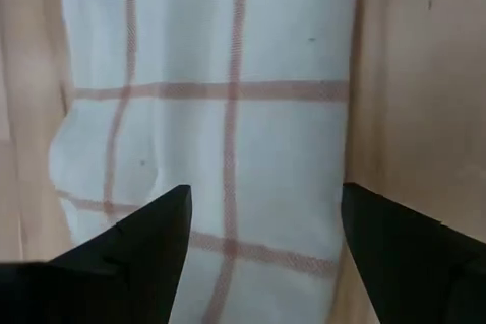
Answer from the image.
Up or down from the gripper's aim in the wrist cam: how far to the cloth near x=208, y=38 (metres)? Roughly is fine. up 0.05
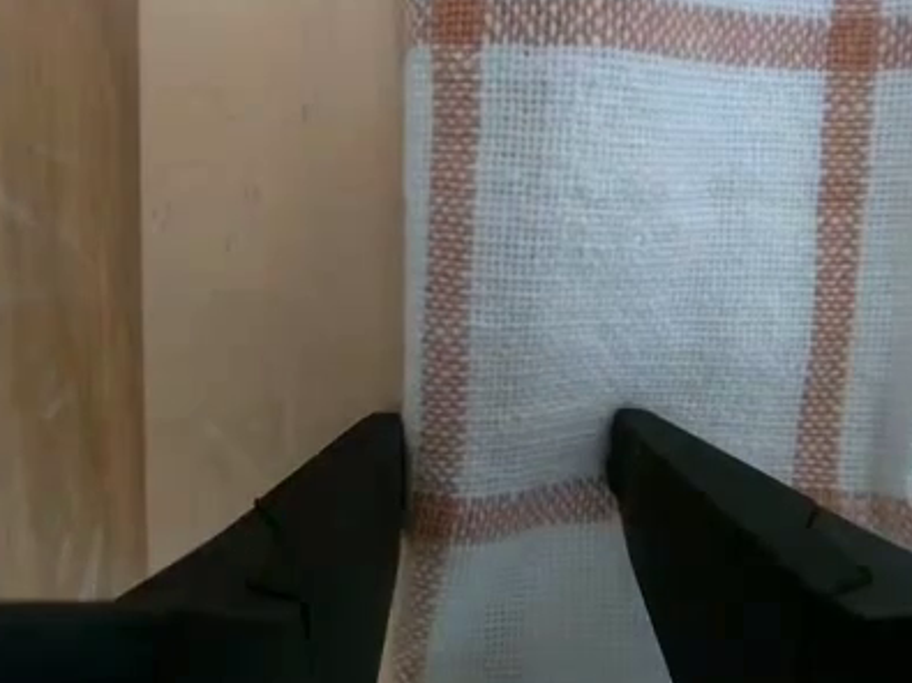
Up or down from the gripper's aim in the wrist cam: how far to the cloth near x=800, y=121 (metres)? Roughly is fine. up 0.05
